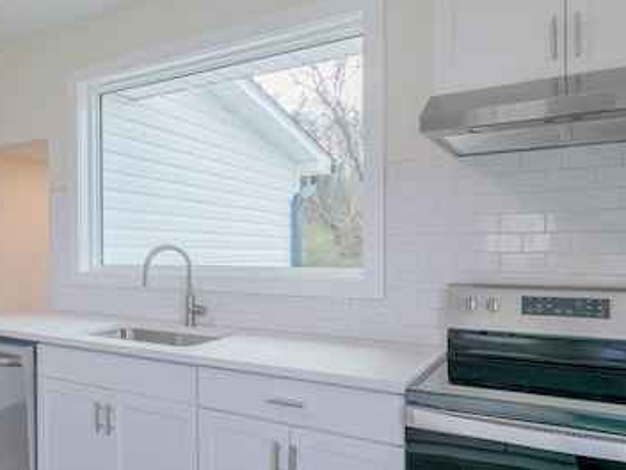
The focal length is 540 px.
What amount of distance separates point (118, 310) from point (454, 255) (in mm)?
1853

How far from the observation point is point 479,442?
4.67ft

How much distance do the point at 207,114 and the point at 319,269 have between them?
1.24 meters

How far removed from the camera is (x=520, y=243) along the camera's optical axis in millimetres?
1960

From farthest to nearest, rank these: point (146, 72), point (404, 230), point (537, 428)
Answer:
point (146, 72), point (404, 230), point (537, 428)

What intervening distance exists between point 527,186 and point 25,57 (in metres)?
3.06

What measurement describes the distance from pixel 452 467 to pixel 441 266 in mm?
801

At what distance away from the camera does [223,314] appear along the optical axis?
2.60m

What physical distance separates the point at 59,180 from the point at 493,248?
2.48 metres

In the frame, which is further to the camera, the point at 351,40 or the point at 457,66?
the point at 351,40

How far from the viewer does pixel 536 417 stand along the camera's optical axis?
1369mm

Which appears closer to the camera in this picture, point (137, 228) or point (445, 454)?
point (445, 454)

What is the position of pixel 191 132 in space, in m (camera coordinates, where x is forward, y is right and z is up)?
(3.15, -0.73, 0.60)

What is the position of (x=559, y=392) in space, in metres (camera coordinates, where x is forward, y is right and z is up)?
(1.53, 0.67, -0.44)

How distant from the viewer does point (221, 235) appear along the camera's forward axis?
3.05 m

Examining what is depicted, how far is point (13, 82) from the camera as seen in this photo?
3.39m

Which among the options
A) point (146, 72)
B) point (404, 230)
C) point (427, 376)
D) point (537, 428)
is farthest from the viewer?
point (146, 72)

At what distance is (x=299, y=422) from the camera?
5.49 ft

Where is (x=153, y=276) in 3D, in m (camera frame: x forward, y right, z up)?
(2.80, -0.86, -0.23)

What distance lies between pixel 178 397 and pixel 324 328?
70 centimetres

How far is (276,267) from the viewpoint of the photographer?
261 centimetres

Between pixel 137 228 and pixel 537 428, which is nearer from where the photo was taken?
pixel 537 428

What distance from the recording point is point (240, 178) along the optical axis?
3.07m
